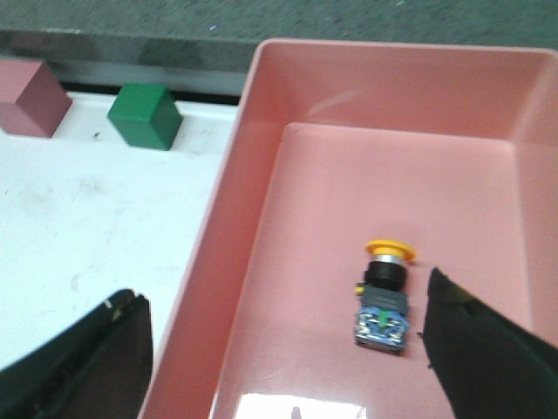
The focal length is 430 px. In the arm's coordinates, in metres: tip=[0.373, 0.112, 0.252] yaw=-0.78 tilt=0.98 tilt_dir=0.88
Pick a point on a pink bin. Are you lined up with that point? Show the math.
Pink bin: at (423, 146)
Going straight down, the gripper lands: below the image
Offset right in the image ~ 0.107 m
Offset up in the image ~ 0.234 m
Image right, in the arm's axes = (cos(yaw), sin(yaw)) = (cos(-0.78), sin(-0.78)) = (0.711, -0.703)
Image up, in the arm's axes = (-sin(yaw), cos(yaw)) = (0.703, 0.711)
Move = offset right * image right + offset up * image up = 0.107 * (0.711, -0.703) + 0.234 * (0.703, 0.711) = (0.241, 0.091) m
Goal = tip + move = (0.373, 0.112) + (0.241, 0.091) = (0.614, 0.203) m
Distance to move = sqrt(0.241**2 + 0.091**2) = 0.258 m
Lined up (within 0.02 m)? 0.258 >= 0.02, so no
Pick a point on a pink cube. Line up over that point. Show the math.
Pink cube: at (36, 102)
Going straight down, the gripper lands: below the image
Offset right in the image ~ -0.276 m
Offset up in the image ~ 0.303 m
Image right, in the arm's axes = (cos(yaw), sin(yaw)) = (cos(-0.78), sin(-0.78)) = (0.711, -0.703)
Image up, in the arm's axes = (-sin(yaw), cos(yaw)) = (0.703, 0.711)
Move = offset right * image right + offset up * image up = -0.276 * (0.711, -0.703) + 0.303 * (0.703, 0.711) = (0.017, 0.409) m
Goal = tip + move = (0.373, 0.112) + (0.017, 0.409) = (0.390, 0.521) m
Distance to move = sqrt(0.017**2 + 0.409**2) = 0.409 m
Lined up to begin with (within 0.02 m)? 0.409 >= 0.02, so no
